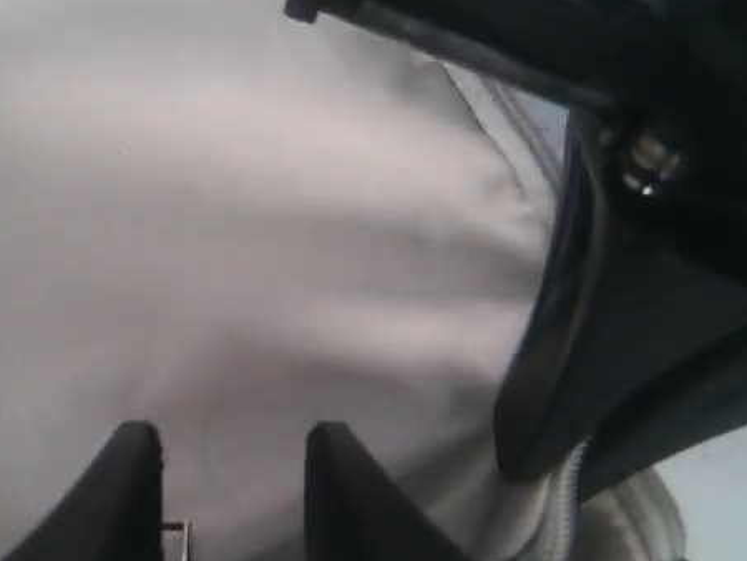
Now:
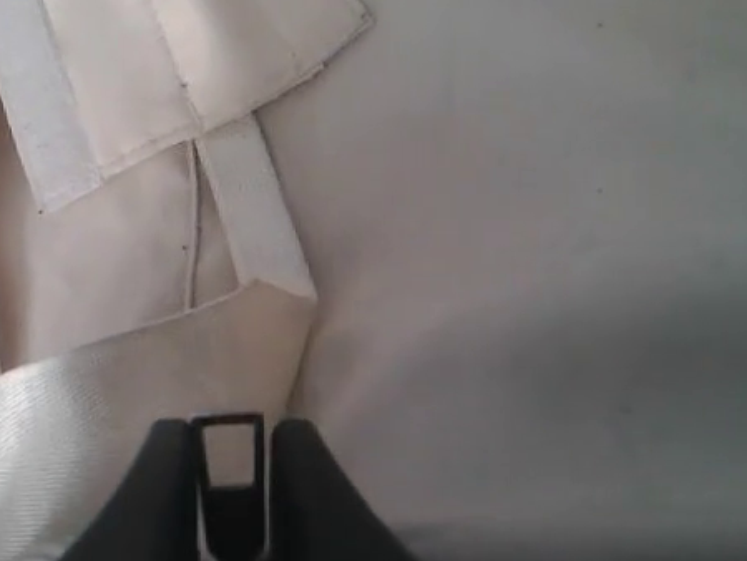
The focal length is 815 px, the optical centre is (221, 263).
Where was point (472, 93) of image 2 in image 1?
[47, 213]
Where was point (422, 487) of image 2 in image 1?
hidden
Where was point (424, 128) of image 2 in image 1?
[14, 244]
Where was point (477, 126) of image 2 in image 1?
[54, 238]
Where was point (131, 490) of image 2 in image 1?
on the gripper
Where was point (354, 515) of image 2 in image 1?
on the gripper
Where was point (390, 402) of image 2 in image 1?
[12, 472]
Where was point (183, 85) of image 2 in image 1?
out of view
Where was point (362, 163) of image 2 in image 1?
out of view
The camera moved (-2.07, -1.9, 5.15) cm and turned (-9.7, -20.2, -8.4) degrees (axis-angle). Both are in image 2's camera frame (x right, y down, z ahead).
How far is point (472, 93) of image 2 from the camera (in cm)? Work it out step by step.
Same point in image 1: (47, 213)
Lens distortion: small
Corrected for the turn = (47, 213) rotated by (9.7, 20.2, 8.4) degrees = (356, 68)
Shift in x = 356 - 472 = -116 px
Pixels from centre = 356 - 221 = 135 px
Depth = (focal length · move right - pixels from centre · move ahead) / shift = (815 · (-2.07) - 135 · 5.15) / (-116) = (-1687.05 - 695.25) / (-116) = -2382.3 / (-116) = 20.5 cm
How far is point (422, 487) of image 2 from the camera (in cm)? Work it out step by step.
Same point in image 1: hidden, so can't triangulate
Depth ≈ 20.0 cm
